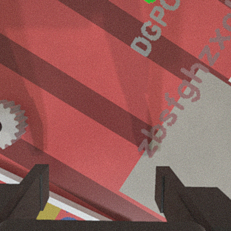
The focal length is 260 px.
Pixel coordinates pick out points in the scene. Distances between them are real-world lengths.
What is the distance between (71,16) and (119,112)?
0.072m

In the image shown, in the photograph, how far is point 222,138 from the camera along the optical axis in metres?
0.188

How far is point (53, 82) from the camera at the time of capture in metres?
0.176

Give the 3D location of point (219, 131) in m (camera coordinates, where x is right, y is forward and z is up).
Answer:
(0.074, 0.187, -0.012)

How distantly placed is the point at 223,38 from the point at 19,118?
14.7cm

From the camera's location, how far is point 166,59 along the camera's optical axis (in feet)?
0.585

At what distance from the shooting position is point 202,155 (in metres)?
0.189

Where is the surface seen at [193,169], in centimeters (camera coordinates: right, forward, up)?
(5.7, 19.0, -3.9)

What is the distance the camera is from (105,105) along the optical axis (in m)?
0.180

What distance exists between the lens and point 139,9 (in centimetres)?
17.2

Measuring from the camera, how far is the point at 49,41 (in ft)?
0.564

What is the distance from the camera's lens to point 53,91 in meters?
0.177

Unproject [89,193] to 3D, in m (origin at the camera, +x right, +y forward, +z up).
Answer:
(-0.019, 0.189, -0.058)

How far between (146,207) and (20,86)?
12.7cm

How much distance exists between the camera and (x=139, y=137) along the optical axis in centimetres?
18.5
